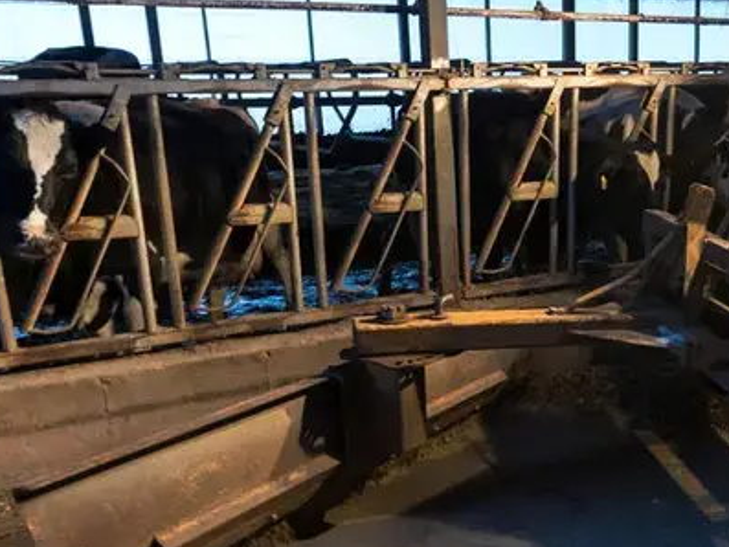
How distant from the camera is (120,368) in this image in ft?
18.1

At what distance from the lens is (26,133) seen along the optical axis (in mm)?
5607

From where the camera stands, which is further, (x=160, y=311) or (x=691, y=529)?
(x=160, y=311)

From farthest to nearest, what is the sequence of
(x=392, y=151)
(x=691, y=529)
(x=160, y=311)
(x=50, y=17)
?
(x=50, y=17)
(x=160, y=311)
(x=392, y=151)
(x=691, y=529)

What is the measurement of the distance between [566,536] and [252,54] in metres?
11.1

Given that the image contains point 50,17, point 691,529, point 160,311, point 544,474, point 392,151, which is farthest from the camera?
point 50,17

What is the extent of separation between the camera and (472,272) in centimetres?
696

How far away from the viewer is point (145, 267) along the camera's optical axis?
5.72m

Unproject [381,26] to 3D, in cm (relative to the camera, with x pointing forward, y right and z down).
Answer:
(1442, 36, -384)

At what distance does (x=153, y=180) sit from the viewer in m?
6.40

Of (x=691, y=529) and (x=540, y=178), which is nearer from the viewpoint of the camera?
(x=691, y=529)

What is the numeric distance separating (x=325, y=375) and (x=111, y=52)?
6626 millimetres

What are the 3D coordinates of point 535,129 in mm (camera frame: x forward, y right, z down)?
(6206, 1203, -1010)

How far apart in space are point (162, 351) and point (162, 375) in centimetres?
24

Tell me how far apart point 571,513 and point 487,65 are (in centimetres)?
327

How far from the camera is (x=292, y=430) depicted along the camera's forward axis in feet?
13.4

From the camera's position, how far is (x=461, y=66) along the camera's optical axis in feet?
20.1

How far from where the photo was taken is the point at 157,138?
222 inches

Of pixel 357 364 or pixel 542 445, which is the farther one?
pixel 542 445

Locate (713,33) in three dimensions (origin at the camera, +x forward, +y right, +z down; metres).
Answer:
(15.92, 6.54, -4.57)

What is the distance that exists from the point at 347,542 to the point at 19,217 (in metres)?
2.68

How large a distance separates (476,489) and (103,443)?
2161 millimetres

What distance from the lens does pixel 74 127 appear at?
5.84 m
